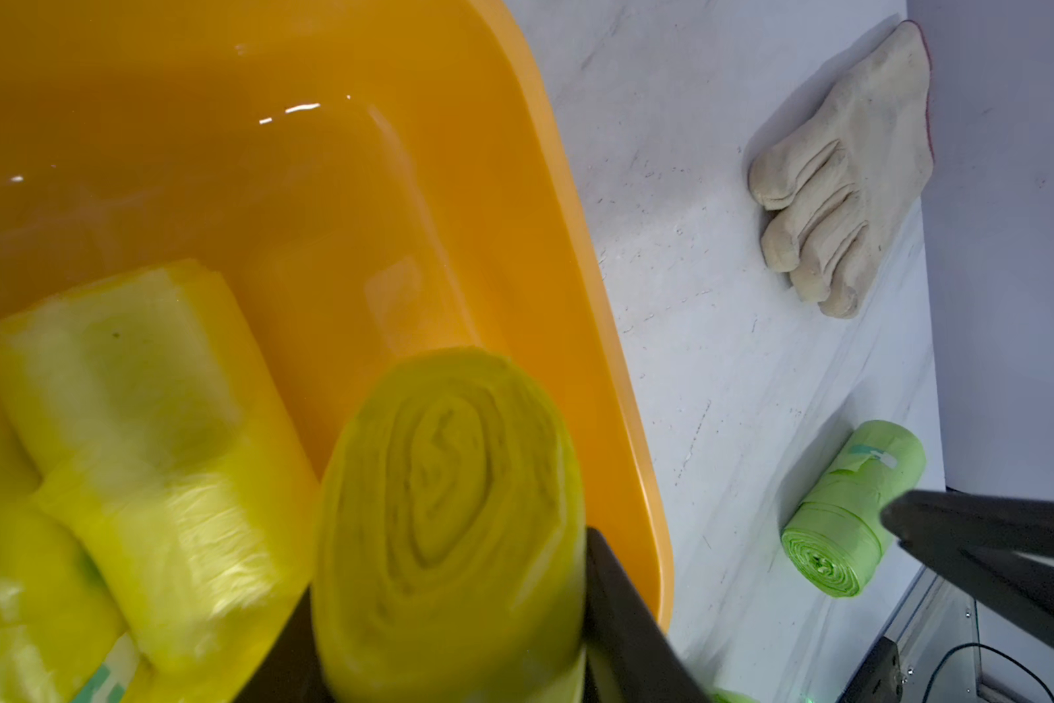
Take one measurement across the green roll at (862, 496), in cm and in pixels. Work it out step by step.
True size ~ 13.4 cm
Endpoints: (810, 580), (906, 429)
Size in the image = sqrt((906 - 810)**2 + (580 - 429)**2) = 179 px
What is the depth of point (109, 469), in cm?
9.8
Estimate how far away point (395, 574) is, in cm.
6.3
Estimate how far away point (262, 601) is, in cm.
11.4
